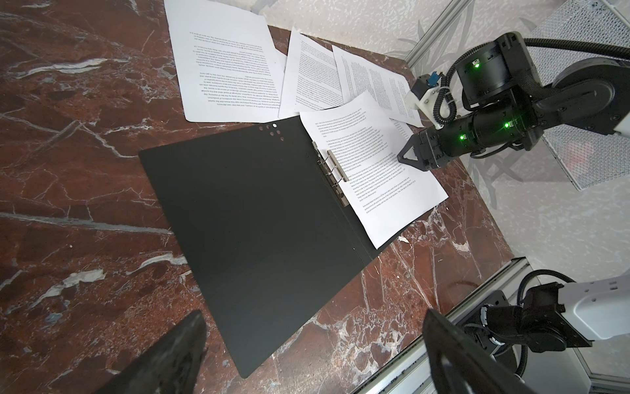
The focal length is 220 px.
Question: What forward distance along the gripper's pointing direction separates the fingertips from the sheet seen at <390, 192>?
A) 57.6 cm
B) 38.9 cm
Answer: B

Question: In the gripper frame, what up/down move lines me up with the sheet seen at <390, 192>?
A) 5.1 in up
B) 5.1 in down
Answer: B

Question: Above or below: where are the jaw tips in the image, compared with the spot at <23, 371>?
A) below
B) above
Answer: B

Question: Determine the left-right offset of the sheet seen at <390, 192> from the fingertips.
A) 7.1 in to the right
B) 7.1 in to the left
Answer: A

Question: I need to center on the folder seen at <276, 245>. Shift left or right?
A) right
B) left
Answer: B

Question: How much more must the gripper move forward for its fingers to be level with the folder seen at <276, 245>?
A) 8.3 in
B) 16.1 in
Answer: A

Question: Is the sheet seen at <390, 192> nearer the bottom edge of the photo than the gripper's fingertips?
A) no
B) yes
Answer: A

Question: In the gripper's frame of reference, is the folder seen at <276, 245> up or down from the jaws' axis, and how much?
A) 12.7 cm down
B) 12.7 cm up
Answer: A

